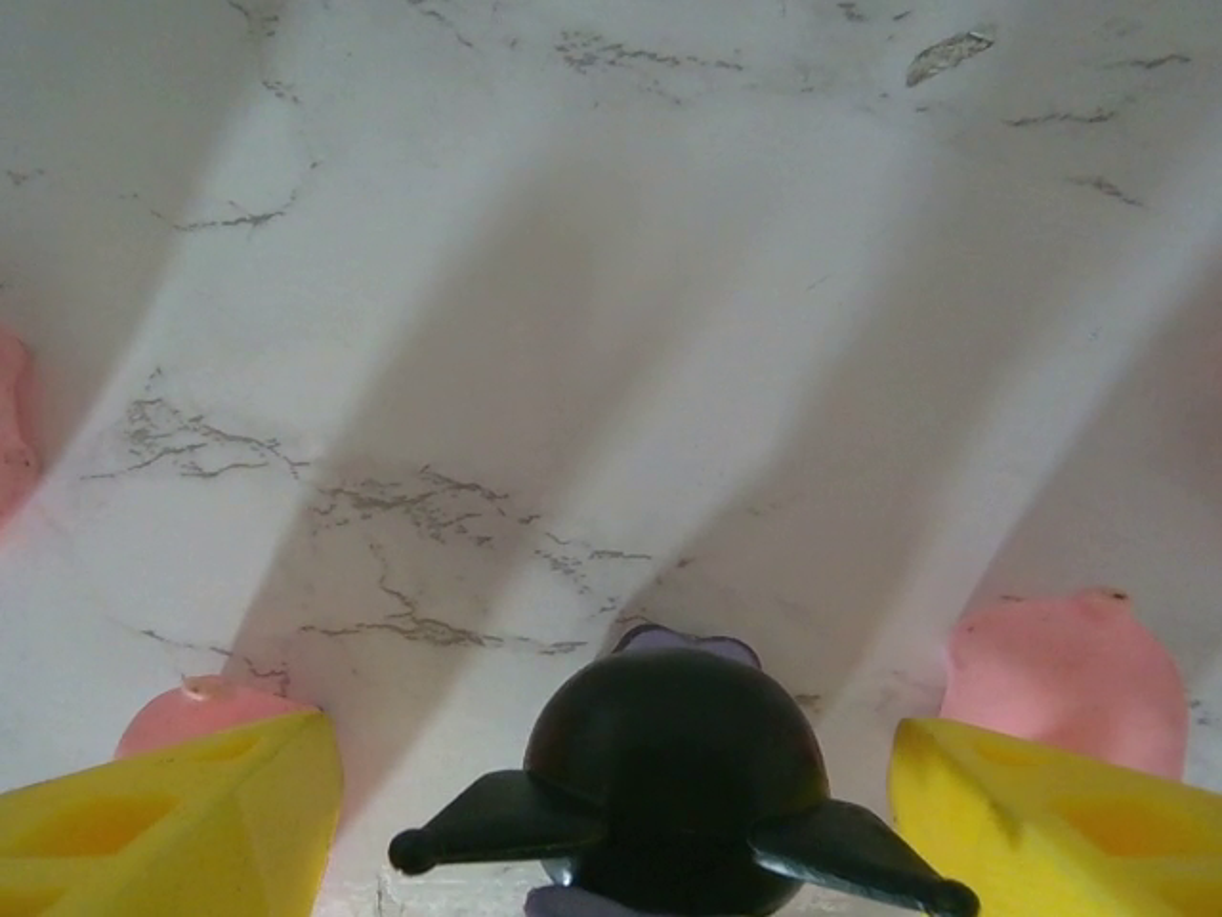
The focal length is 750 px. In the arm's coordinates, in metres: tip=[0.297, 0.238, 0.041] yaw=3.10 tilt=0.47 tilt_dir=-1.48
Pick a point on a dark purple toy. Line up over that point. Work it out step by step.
Dark purple toy: at (667, 755)
Where the gripper would land: (615, 754)
Gap right in the picture ~ 0.007 m
Gap up in the picture ~ 0.005 m
Picture right, in the arm's axes = (cos(yaw), sin(yaw)) = (cos(3.10), sin(3.10)) = (-0.999, 0.042)
Picture up, in the arm's axes = (-sin(yaw), cos(yaw)) = (-0.042, -0.999)
Move = gap right * picture right + gap up * picture up = 0.007 * (-0.999, 0.042) + 0.005 * (-0.042, -0.999) = (-0.007, -0.005) m
New position = tip + move = (0.297, 0.238) + (-0.007, -0.005) = (0.290, 0.233) m
Distance to move = sqrt((-0.007)**2 + (-0.005)**2) = 0.009 m
Lined up to begin with (within 0.02 m)? 0.009 < 0.02, so yes
